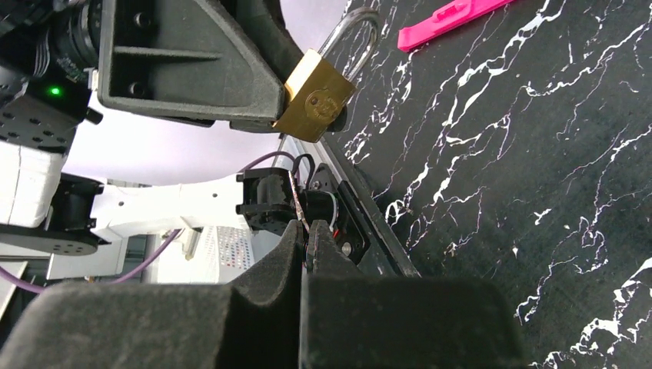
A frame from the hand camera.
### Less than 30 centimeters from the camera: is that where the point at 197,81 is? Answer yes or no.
Yes

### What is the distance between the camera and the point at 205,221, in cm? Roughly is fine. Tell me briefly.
It's roughly 44 centimeters from the lens.

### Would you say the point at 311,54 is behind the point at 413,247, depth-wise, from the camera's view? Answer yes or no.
No

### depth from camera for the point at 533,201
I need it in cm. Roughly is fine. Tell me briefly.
Approximately 26 centimeters.

